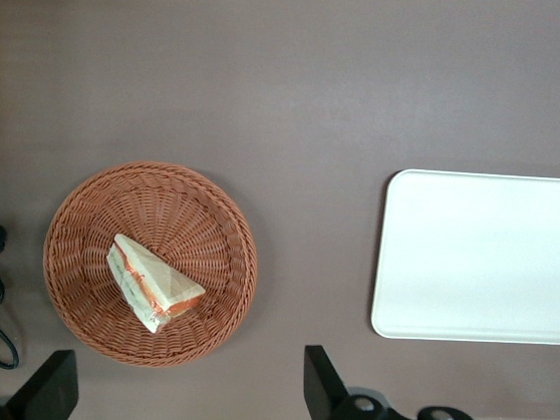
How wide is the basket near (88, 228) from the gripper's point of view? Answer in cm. 28.9
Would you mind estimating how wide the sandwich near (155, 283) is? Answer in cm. 7.8
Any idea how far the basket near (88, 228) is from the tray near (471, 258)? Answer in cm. 58.0
